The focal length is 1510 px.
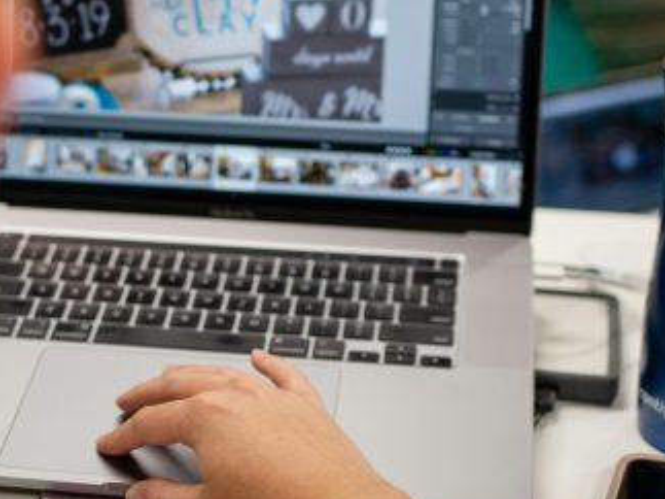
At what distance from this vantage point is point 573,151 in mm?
2860

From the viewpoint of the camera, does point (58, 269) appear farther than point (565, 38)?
No

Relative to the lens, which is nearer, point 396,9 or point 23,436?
point 23,436

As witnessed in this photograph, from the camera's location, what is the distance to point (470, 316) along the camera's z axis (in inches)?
42.5

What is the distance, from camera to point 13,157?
1.21 meters

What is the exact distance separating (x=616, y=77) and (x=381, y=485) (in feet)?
6.64

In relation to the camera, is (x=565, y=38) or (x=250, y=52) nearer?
(x=250, y=52)

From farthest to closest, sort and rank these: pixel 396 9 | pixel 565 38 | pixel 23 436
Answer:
pixel 565 38, pixel 396 9, pixel 23 436

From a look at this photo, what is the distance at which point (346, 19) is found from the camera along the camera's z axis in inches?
44.5

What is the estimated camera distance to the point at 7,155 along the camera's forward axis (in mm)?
1206

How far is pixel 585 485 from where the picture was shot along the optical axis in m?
0.97

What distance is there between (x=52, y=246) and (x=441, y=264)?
0.30 meters

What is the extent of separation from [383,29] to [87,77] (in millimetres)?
236

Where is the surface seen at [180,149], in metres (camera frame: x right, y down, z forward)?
(-0.12, -0.08, 1.19)

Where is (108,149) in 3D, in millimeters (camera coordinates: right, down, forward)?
(-178, -79, 1193)

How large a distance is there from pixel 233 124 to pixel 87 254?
15 cm

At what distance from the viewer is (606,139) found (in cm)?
286

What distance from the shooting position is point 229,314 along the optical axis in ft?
3.56

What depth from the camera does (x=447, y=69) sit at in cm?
113

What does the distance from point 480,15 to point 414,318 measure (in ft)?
0.76

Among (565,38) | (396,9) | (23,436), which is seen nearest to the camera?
(23,436)

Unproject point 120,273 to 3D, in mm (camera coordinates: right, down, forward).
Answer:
(-159, 18, 1125)

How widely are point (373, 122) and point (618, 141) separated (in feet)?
5.85
